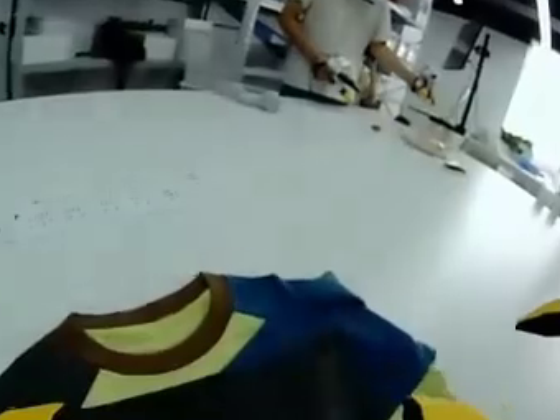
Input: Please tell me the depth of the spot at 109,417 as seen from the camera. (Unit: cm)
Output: Looks like 15.9 centimeters.
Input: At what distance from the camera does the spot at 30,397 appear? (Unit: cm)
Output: 14.8 centimeters.
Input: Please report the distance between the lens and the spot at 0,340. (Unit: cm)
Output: The depth is 17.4 centimeters.
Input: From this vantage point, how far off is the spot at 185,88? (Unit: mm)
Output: The camera is 1856 millimeters from the spot at 185,88.
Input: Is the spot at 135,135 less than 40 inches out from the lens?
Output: yes
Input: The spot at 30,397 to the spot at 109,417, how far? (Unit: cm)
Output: About 5.4 centimeters apart.
